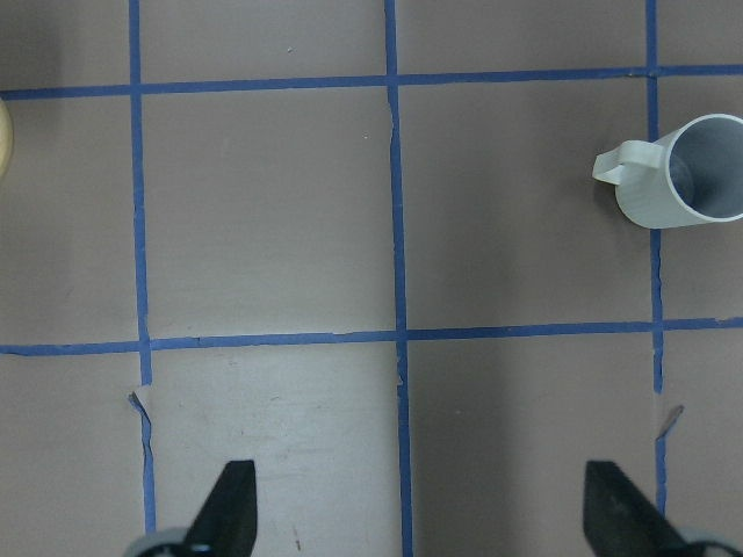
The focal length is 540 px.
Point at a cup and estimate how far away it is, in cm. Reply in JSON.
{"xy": [685, 168], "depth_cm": 49.1}
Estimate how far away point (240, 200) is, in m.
0.504
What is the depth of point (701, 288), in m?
0.505
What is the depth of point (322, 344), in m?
0.505
